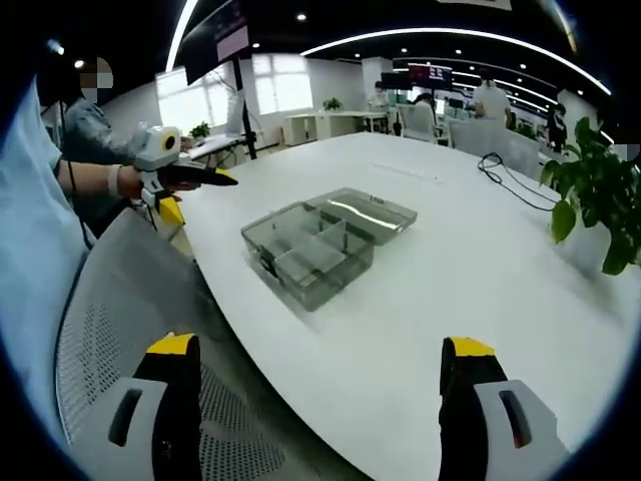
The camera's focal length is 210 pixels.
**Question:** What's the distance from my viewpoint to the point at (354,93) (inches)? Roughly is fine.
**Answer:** 198 inches.

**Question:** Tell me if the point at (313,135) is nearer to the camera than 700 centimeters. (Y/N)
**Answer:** Y.

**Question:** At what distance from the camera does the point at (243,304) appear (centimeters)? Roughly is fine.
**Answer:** 25 centimeters.

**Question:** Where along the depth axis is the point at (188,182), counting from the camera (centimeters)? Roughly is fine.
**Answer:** 31 centimeters.

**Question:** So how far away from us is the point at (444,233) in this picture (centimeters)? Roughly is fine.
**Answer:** 32 centimeters.

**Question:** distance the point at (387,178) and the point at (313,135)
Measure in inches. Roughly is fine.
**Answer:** 183 inches.

